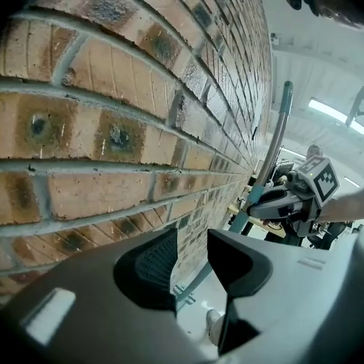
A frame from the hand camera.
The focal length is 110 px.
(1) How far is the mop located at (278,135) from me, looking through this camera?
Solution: 15.8 cm.
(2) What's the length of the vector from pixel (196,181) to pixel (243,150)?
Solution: 49.6 cm.
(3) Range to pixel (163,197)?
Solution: 18.7 cm.
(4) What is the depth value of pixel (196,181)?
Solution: 25.2 cm.
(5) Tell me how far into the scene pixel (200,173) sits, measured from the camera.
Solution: 25.6 cm.
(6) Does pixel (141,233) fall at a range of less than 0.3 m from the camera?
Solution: Yes.
